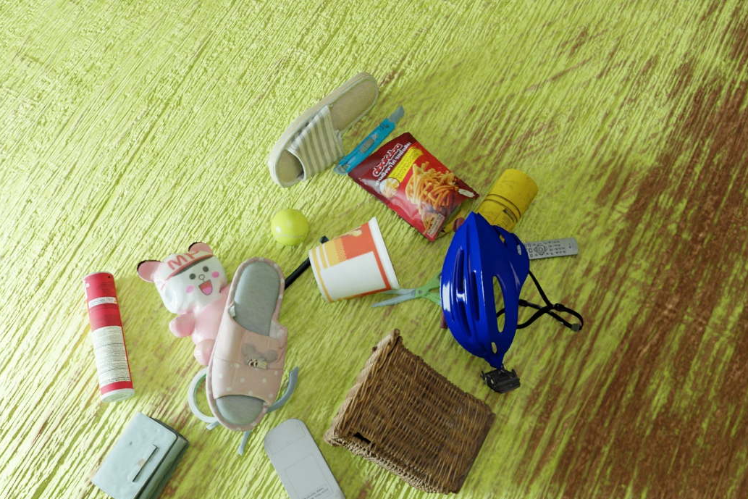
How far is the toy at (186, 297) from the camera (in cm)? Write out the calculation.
Opposite edges: (146, 260), (206, 366)
Physical size across the line of sight ≈ 20.2 cm
Apparent size = √((206 - 146)² + (366 - 260)²) = 122 px
Focal length ≈ 660 px
Distance from the camera = focal length · physical size / apparent size = 660 · 20.2 / 122 = 109.3 cm
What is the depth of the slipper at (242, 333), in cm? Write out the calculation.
Opposite edges: (274, 261), (229, 429)
Physical size across the line of sight ≈ 26.8 cm
Apparent size = √((274 - 229)² + (429 - 261)²) = 174 px
Distance from the camera = focal length · physical size / apparent size = 660 · 26.8 / 174 = 101.7 cm
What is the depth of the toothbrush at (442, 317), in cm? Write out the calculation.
Opposite edges: (459, 217), (442, 329)
Physical size across the line of sight ≈ 18.9 cm
Apparent size = √((459 - 442)² + (329 - 217)²) = 113 px
Distance from the camera = focal length · physical size / apparent size = 660 · 18.9 / 113 = 110.4 cm
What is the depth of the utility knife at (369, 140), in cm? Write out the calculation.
Opposite edges: (337, 173), (404, 111)
Physical size across the line of sight ≈ 16.8 cm
Apparent size = √((404 - 337)² + (173 - 111)²) = 91 px
Distance from the camera = focal length · physical size / apparent size = 660 · 16.8 / 91 = 121.8 cm
